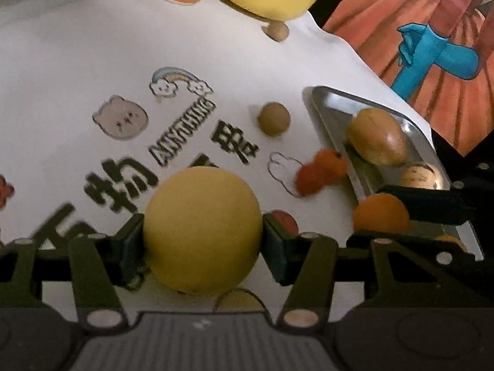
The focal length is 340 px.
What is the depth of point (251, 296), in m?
0.17
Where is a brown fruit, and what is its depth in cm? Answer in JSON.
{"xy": [374, 133], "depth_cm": 28.7}
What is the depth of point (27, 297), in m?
0.06
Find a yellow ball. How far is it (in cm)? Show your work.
Location: (203, 219)
Edge pixels: (143, 230), (261, 230)
Size in the image = 261 − 143 = 118 px
Physical size ≈ 4.6 cm
Distance from the camera = focal length × physical size ÷ size in the image = 340 × 4.6 ÷ 118 = 13.3 cm
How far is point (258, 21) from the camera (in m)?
0.45
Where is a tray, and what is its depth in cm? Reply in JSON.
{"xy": [336, 107], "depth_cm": 36.1}
